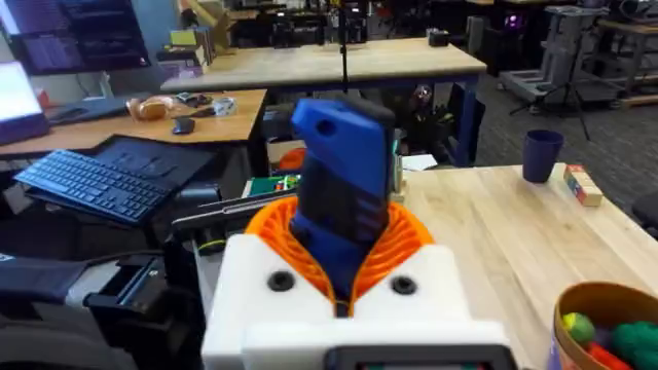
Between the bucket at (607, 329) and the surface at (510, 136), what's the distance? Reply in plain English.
approx 2.94 meters
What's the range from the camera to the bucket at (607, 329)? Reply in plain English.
The camera is 0.47 meters from the bucket at (607, 329).
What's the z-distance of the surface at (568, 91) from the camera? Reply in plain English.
It's roughly 3.56 meters from the lens.
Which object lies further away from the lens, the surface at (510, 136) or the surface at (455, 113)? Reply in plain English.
The surface at (510, 136) is more distant.
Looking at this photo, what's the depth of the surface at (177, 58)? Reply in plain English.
I'd say 2.25 meters.
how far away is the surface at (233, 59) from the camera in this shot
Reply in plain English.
The depth is 2.71 meters.
